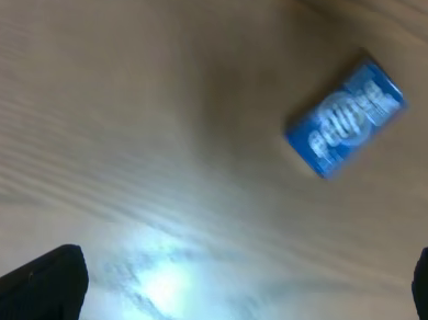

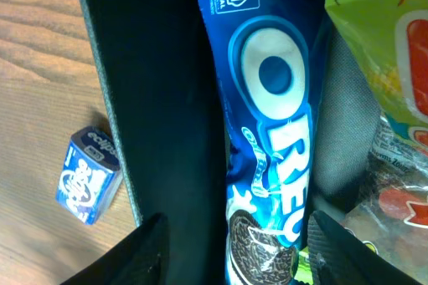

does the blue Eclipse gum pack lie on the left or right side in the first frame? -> Right.
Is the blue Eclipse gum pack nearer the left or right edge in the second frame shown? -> Left.
